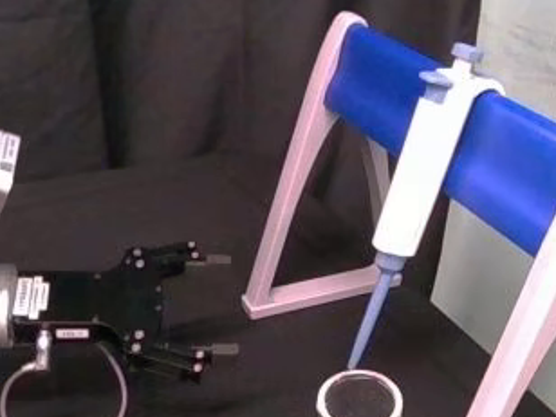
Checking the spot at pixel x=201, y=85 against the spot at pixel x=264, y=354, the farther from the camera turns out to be the spot at pixel x=201, y=85.
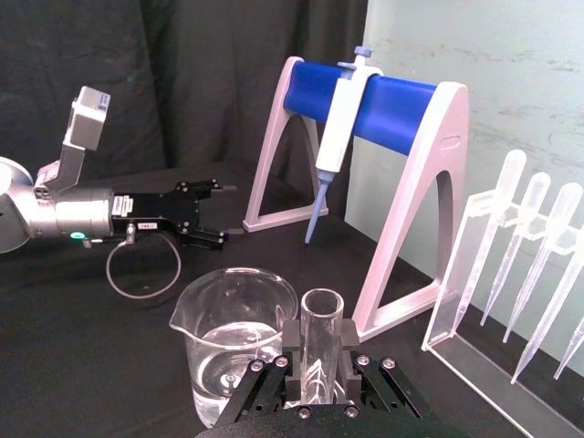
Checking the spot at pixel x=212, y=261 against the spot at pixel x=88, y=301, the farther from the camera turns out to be the spot at pixel x=212, y=261.
